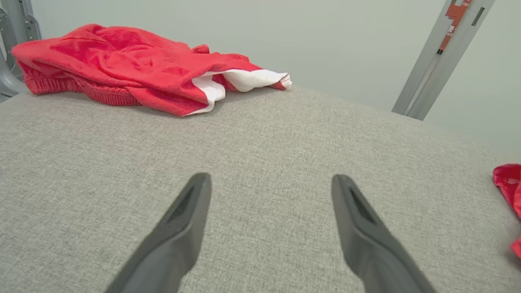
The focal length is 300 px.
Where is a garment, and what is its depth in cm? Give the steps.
Pixel: (117, 64)
Endpoints: (13, 50), (257, 87)
Size in the image = sqrt((257 - 13)**2 + (87 - 50)**2) = 247 px
Real size ~ 25.2 cm
Distance = focal length * real size / size in the image = 300 * 25.2 / 247 = 30.6 cm
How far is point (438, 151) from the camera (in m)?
0.336
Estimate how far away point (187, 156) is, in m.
0.253
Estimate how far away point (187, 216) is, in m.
0.085
